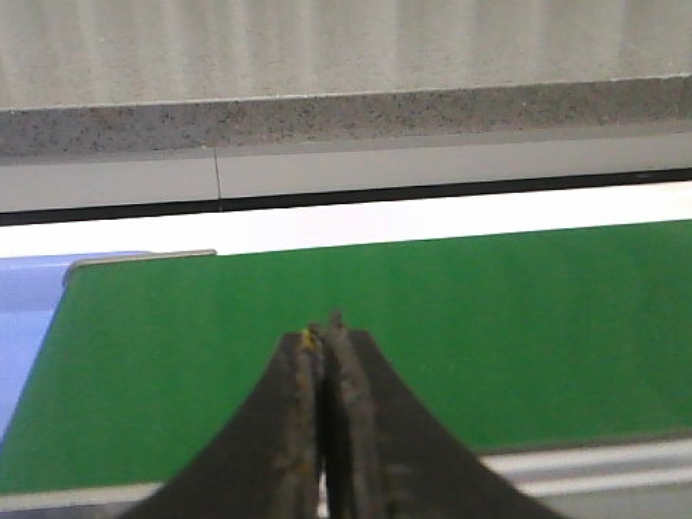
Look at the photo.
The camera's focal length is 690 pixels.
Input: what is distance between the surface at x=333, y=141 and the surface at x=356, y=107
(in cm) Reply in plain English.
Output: Approximately 3 cm.
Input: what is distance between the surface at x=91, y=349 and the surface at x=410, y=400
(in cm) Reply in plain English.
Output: Approximately 25 cm.
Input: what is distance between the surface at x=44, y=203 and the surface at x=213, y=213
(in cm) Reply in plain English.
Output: Approximately 13 cm.
